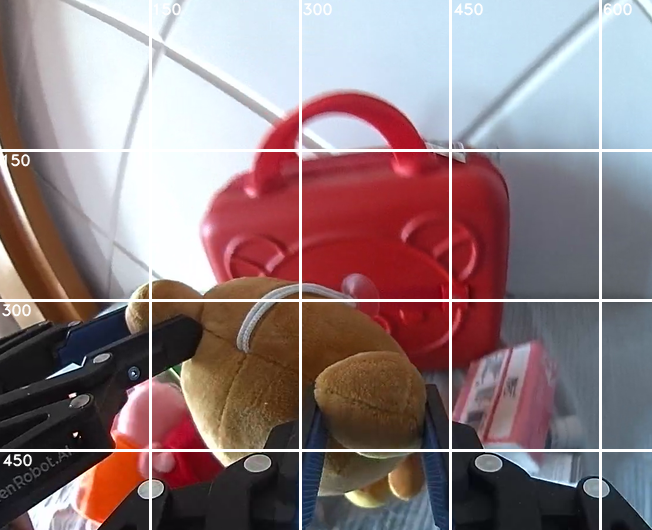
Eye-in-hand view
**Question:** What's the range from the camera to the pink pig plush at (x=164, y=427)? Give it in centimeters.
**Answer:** Its depth is about 30.0 centimetres.

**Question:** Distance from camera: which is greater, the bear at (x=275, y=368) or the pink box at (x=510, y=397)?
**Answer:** The pink box, it's more distant.

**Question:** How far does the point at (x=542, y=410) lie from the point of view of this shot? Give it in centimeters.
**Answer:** 24.5 centimetres, roughly.

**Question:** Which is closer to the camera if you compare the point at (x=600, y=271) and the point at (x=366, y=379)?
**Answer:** The point at (x=366, y=379) sits closer.

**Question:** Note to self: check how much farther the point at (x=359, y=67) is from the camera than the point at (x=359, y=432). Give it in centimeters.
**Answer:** Close to 27.7 centimetres.

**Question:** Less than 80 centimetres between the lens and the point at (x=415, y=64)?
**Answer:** Yes.

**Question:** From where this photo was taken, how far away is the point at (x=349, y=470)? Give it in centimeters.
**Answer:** Somewhere near 12.2 centimetres.

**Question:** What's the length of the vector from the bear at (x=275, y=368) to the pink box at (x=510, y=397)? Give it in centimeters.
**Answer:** About 21.9 centimetres apart.

